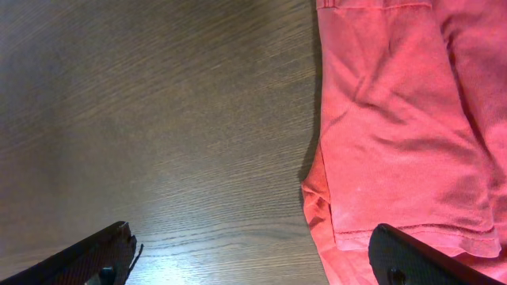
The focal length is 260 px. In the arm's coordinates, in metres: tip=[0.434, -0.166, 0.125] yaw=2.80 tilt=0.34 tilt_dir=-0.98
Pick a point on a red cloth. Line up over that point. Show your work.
Red cloth: at (409, 171)
Going straight down, the gripper lands at: (294, 148)
Gap right in the image ≈ 0.086 m
Gap up in the image ≈ -0.010 m
Image right, in the arm's axes = (cos(yaw), sin(yaw)) = (cos(2.80), sin(2.80)) = (-0.942, 0.335)
Image up, in the arm's axes = (-sin(yaw), cos(yaw)) = (-0.335, -0.942)
Move = gap right · image right + gap up · image up = 0.086 · (-0.942, 0.335) + (-0.010) · (-0.335, -0.942) = (-0.078, 0.038) m
New position = tip + move = (0.434, -0.166) + (-0.078, 0.038) = (0.356, -0.128) m
Distance to move = √((-0.078)² + 0.038²) = 0.087 m
Already lined up (within 0.02 m)? 0.087 ≥ 0.02, so no
